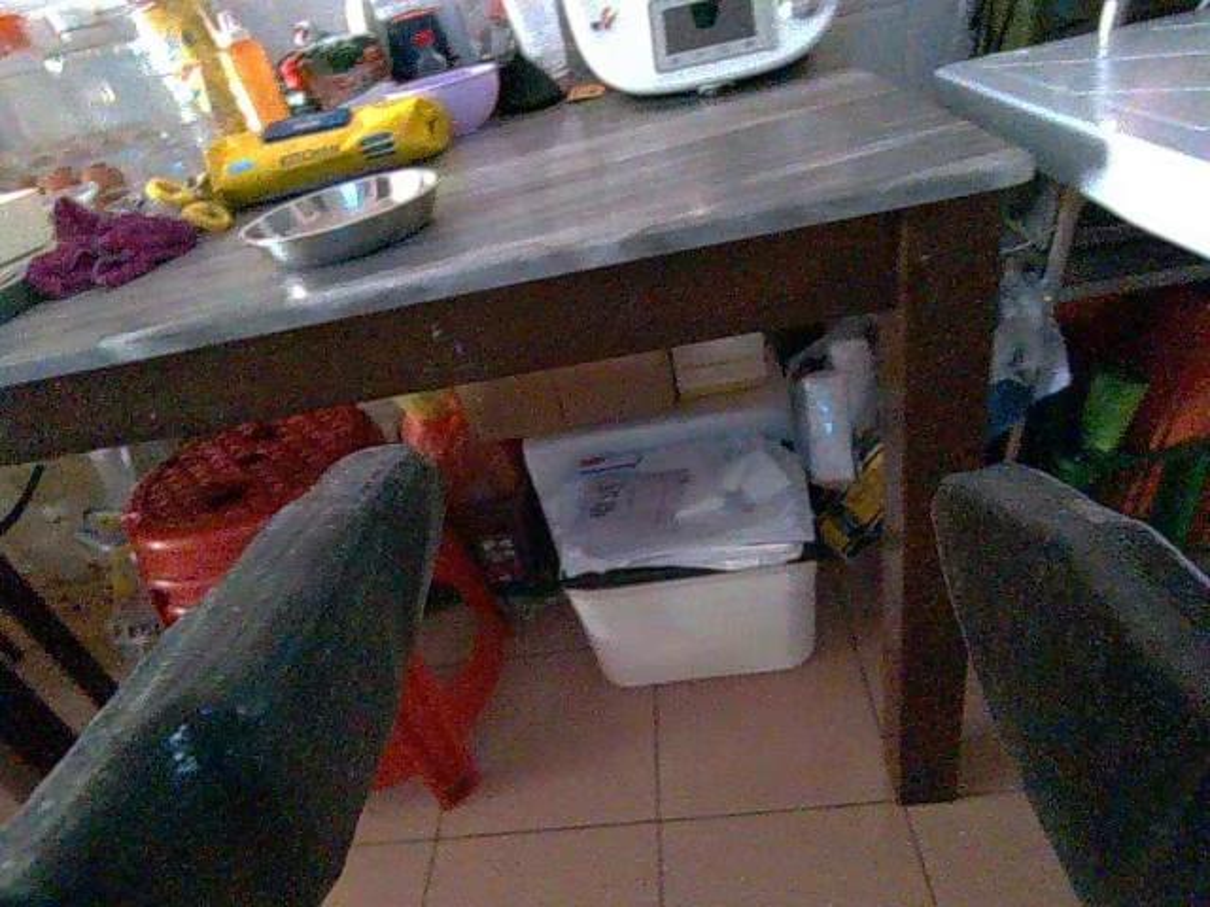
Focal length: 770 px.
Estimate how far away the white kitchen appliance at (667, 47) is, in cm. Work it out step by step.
True size ≈ 23.1 cm
Opposite edges: (577, 47), (812, 47)
Apparent size = 812 − 577 = 235 px
Distance from the camera = focal length × true size ÷ apparent size = 770 × 23.1 ÷ 235 = 75.7 cm
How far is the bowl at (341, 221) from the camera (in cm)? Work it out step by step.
True size ≈ 12.8 cm
Opposite edges: (255, 246), (433, 195)
Apparent size = √((433 − 255)² + (246 − 195)²) = 185 px
Distance from the camera = focal length × true size ÷ apparent size = 770 × 12.8 ÷ 185 = 53.3 cm
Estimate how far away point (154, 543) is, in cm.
79.5
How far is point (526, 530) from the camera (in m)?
1.201
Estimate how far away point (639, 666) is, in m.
1.031
